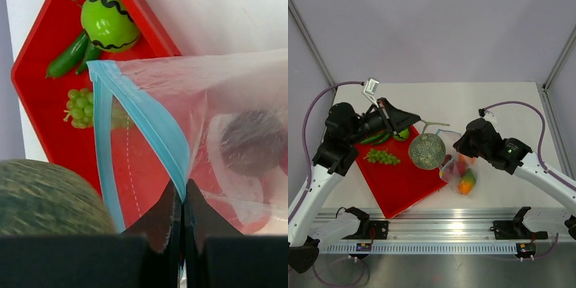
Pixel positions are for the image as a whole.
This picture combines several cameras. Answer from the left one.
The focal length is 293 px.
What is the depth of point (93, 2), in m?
0.371
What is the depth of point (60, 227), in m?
0.139
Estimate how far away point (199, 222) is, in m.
0.089
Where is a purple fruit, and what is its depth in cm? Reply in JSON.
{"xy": [254, 141], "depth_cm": 33.0}
